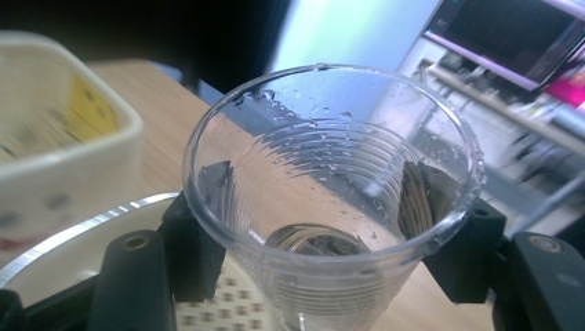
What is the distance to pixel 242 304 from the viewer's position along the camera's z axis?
200mm

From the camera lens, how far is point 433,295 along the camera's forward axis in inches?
16.93

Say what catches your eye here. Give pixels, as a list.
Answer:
- clear ribbed plastic cup (331,200)

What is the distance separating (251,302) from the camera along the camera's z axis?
0.664ft

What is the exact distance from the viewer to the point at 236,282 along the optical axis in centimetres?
20.9

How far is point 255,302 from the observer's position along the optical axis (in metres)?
0.203
